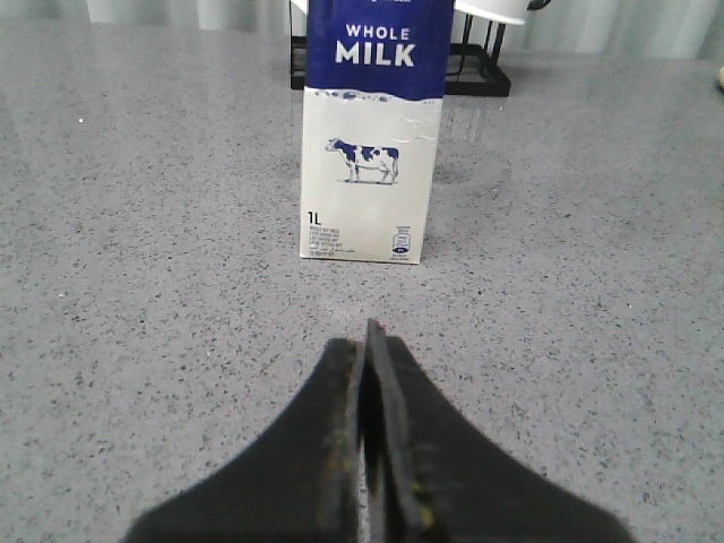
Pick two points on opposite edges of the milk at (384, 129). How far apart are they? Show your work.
Actual size ≈ 7.0 cm
Endpoints: (302, 126), (438, 132)
Size in pixels = √((438 − 302)² + (132 − 126)²) = 136 px
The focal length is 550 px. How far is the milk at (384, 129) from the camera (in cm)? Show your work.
Depth = focal length × actual size / size in pixels = 550 × 7.0 / 136 = 28.3 cm
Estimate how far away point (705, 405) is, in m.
0.271
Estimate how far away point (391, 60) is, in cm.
26.0
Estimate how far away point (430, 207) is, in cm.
39.9
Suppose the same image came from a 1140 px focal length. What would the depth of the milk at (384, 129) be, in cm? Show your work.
Depth = focal length × actual size / size in pixels = 1140 × 7.0 / 136 = 58.7 cm
